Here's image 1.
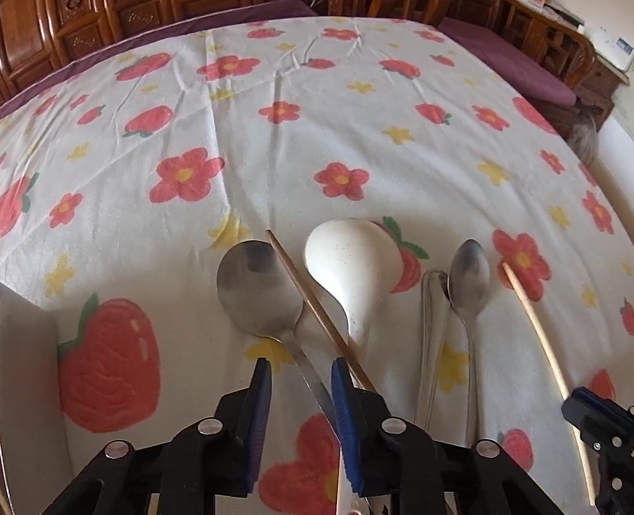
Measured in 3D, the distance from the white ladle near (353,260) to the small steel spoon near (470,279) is 71 mm.
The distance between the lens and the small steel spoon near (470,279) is 160 mm.
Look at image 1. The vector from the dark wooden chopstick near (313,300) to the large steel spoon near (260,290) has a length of 26 mm.
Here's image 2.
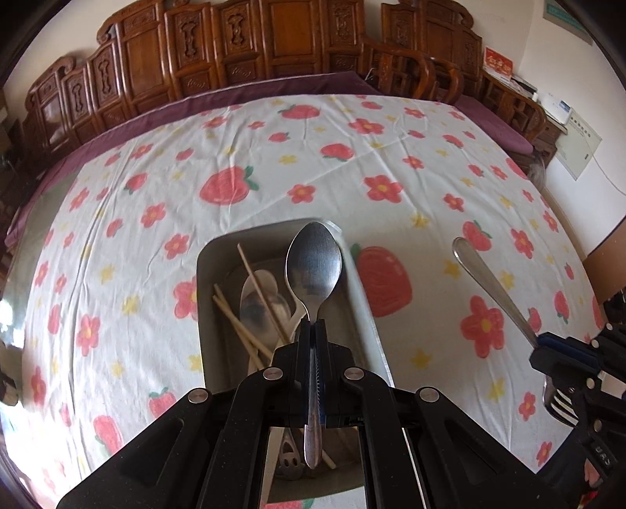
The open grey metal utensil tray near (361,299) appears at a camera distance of 170 mm.
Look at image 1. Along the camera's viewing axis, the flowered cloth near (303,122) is 236 mm out.
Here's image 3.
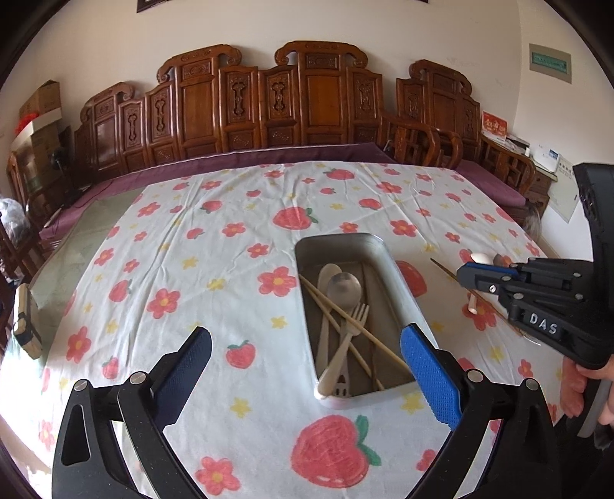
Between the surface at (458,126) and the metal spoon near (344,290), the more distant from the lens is the surface at (458,126).
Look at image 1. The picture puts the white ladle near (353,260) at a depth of 148 mm.
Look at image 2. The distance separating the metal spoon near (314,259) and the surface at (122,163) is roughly 508 mm.
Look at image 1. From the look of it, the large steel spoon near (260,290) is 149 mm from the camera.
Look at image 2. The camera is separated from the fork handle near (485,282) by 116 mm.
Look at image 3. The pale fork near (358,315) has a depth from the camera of 275 mm.
